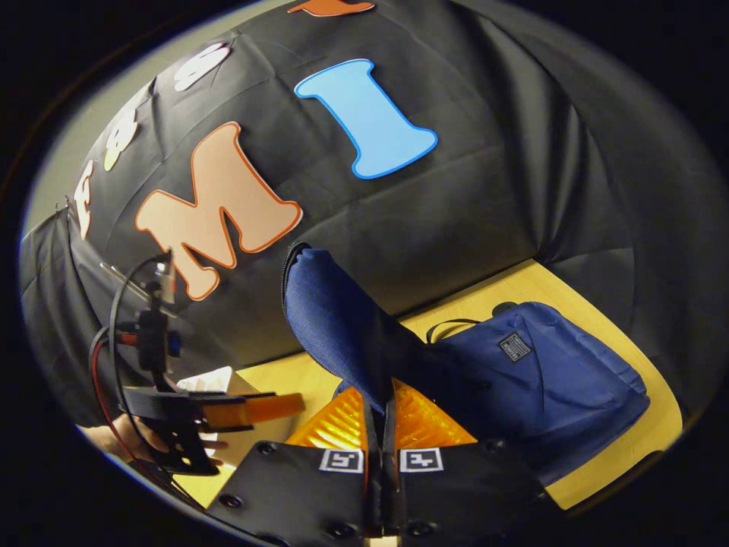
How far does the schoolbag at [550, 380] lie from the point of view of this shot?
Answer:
20.6 centimetres
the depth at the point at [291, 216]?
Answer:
46.8 centimetres
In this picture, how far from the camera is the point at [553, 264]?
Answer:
49.1 centimetres
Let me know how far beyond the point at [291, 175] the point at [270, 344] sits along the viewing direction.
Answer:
23.7 centimetres
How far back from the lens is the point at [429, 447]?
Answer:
7.0 centimetres
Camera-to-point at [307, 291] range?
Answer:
12.2 centimetres
